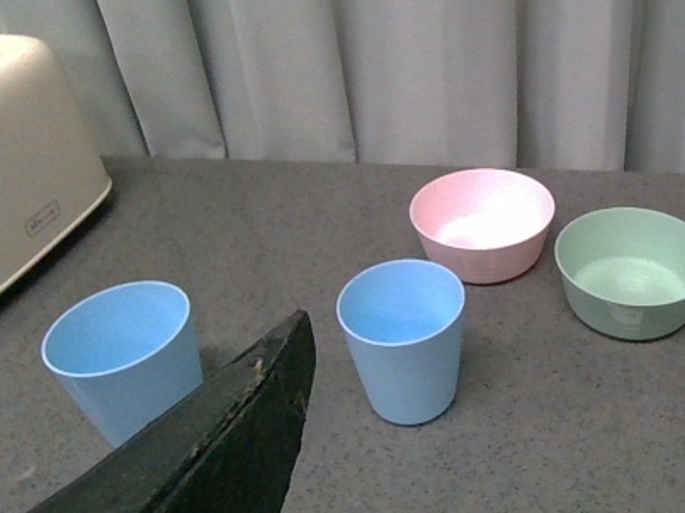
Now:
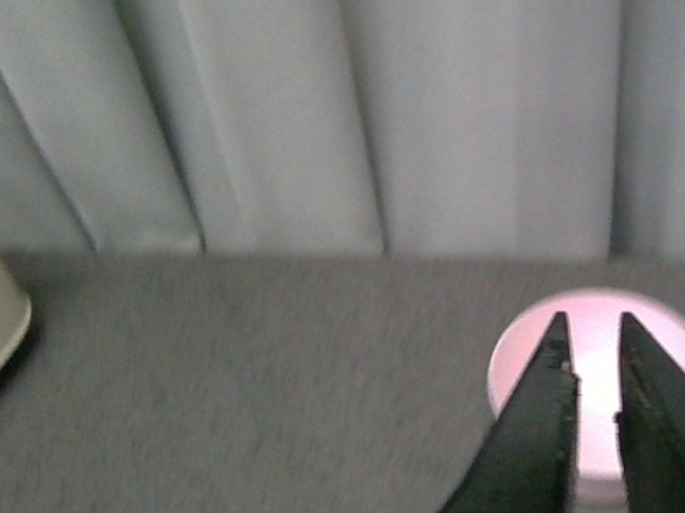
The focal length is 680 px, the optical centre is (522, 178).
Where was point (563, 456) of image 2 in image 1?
on the gripper
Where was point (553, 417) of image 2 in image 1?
on the gripper
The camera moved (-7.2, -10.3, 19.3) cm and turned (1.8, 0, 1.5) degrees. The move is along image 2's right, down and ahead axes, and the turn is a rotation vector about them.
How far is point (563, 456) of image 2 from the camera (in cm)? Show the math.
Match in image 1: it moves with the camera, so can't triangulate
Estimated depth ≈ 7.1 cm
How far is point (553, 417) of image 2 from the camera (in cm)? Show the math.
Match in image 1: it moves with the camera, so can't triangulate
Estimated depth ≈ 7.6 cm
